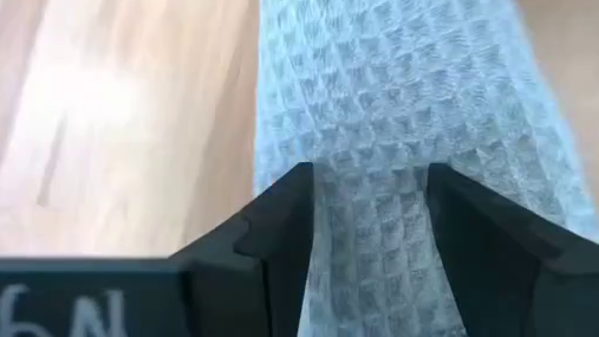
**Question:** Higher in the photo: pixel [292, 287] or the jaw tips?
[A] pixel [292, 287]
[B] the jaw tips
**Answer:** [B]

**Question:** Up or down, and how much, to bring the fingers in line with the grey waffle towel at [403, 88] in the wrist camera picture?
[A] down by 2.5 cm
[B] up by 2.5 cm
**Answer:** [B]

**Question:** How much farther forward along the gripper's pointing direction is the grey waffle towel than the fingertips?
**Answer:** 1.9 cm.

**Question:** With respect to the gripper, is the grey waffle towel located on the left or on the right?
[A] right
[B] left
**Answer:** [A]

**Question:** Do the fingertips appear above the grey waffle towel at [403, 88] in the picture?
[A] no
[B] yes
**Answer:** [A]

